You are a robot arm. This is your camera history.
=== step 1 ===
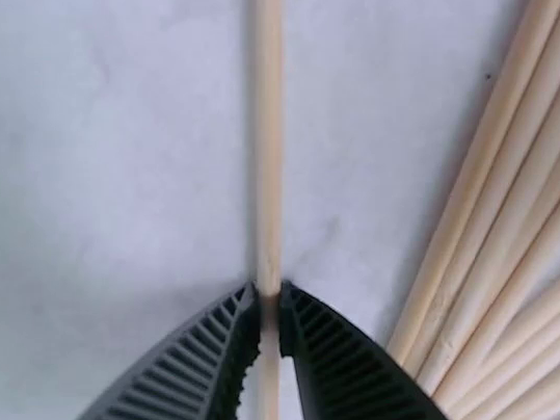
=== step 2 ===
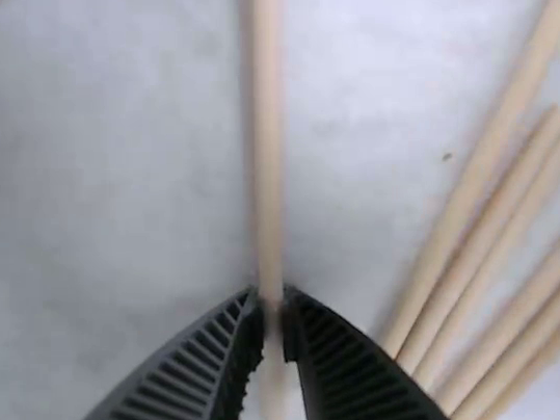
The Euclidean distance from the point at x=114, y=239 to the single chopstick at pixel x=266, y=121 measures 0.049 m.
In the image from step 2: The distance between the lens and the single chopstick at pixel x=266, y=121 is 0.105 m.
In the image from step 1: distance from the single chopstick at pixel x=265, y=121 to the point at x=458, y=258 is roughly 0.061 m
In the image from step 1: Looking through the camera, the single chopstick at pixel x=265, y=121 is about 0.108 m away.
